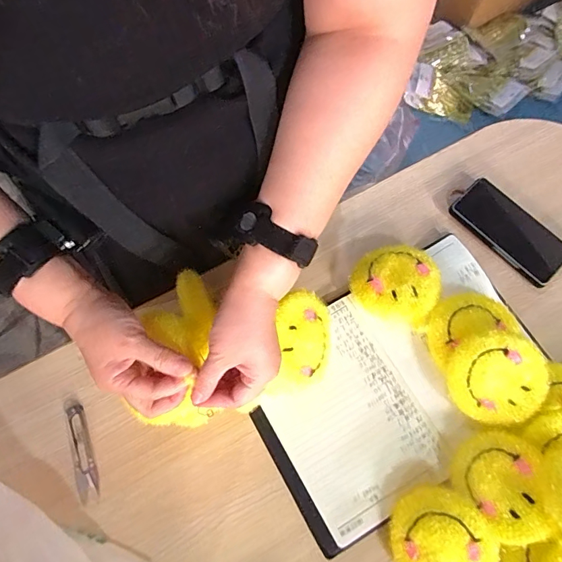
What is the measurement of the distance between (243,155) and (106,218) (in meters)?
0.129

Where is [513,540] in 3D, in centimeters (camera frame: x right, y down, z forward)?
(24.5, 27.3, 43.1)

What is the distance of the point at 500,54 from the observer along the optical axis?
150.2cm

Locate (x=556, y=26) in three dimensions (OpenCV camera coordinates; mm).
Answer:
(1028, -947, 1552)

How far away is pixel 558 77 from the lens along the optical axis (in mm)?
1461

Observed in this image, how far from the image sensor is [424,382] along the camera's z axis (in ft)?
1.693

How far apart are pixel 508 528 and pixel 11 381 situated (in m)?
0.615

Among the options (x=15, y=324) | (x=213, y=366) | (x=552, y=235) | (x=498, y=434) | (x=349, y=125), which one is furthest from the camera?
(x=15, y=324)

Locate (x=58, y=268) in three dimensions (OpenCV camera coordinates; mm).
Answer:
(-192, -10, 360)

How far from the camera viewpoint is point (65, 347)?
1.788ft

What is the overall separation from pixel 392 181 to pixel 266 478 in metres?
0.446

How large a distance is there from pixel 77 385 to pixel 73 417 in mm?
39

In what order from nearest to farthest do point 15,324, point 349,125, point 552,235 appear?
point 349,125, point 552,235, point 15,324

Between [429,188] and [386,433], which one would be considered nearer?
[386,433]

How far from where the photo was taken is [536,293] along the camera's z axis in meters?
0.570

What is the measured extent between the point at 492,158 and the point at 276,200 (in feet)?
1.463

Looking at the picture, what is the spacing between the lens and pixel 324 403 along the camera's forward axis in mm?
525

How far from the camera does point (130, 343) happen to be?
35.3 centimetres

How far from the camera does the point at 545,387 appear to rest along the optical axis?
1.511 feet

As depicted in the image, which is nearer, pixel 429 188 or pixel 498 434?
pixel 498 434

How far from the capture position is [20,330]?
0.968 m

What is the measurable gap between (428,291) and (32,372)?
0.520 m

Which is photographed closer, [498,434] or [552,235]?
[498,434]
